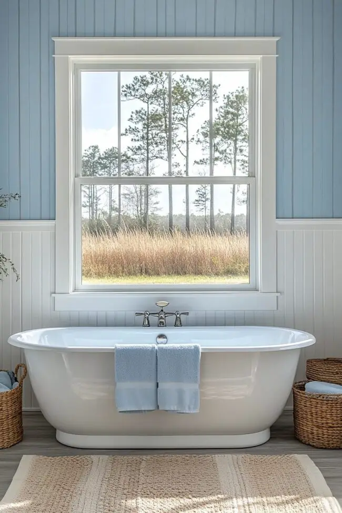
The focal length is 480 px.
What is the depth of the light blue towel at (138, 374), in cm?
256.8
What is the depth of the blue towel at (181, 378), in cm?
255.9
